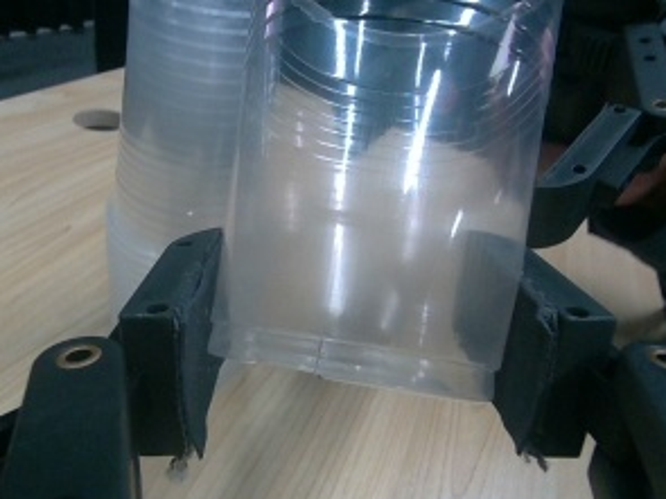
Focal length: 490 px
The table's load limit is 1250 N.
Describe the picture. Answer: A black gripper holds a clear plastic cup above a light wood-grain table, with a stack of similar translucent cups behind it.
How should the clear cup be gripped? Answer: Gently, so it isn't crushed.
Could you work out the distance between the surface at (448,281) and the cup seen at (373,208)? Use a full sentence. Answer: The surface at (448,281) and the cup seen at (373,208) sit about 1.7 cm from each other.
Depth reading at the cup seen at (373,208)? Use a full sentence. Answer: In camera coordinates, the cup seen at (373,208) has a depth of 8.2 cm.
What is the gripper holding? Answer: The gripper is holding a clear plastic cup between its two black jaws.
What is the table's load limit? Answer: The table's load limit is 1250 N.
Ranking the surface at (344,421) and the surface at (265,335) by distance from the camera, which comes out farther? Use a full sentence. Answer: Ranking the surface at (344,421) and the surface at (265,335) by depth, the farther comes out as the surface at (344,421).
